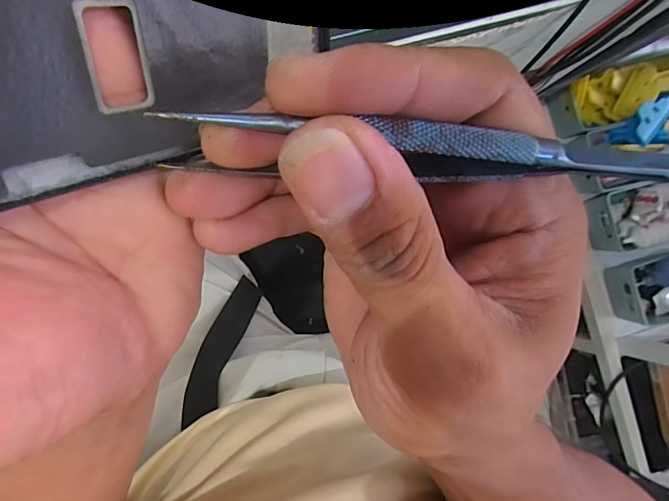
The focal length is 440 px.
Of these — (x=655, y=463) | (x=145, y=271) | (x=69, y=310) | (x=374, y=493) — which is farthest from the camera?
(x=655, y=463)

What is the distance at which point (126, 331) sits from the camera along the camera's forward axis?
95 millimetres

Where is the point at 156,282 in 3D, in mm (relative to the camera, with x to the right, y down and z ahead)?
(-44, 8, 104)

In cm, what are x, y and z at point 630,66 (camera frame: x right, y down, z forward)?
(45.5, -28.7, 71.5)

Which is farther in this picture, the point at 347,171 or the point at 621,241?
the point at 621,241

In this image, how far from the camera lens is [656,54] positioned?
27.83 inches

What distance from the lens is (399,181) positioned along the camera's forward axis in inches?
3.50

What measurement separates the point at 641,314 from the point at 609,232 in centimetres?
14.1

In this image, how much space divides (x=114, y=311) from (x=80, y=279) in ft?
0.03

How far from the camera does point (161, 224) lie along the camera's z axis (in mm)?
100

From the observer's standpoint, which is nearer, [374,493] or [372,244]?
[372,244]

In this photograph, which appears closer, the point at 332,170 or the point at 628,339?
the point at 332,170

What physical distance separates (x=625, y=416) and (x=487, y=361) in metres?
0.89

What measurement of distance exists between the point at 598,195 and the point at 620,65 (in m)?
0.20

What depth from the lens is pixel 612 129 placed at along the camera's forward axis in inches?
28.36

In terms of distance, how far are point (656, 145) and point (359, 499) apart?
2.378 ft

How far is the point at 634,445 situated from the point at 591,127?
55.4cm

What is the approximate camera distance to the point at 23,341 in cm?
7.0

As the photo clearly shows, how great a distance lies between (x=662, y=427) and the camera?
809 mm

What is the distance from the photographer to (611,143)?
2.383 feet

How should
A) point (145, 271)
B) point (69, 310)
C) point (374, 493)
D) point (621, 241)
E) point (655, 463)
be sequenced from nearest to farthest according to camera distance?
1. point (69, 310)
2. point (145, 271)
3. point (374, 493)
4. point (621, 241)
5. point (655, 463)

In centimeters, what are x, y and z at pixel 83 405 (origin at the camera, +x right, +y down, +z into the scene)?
(-5.1, 3.1, 8.5)

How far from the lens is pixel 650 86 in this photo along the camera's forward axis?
701 mm
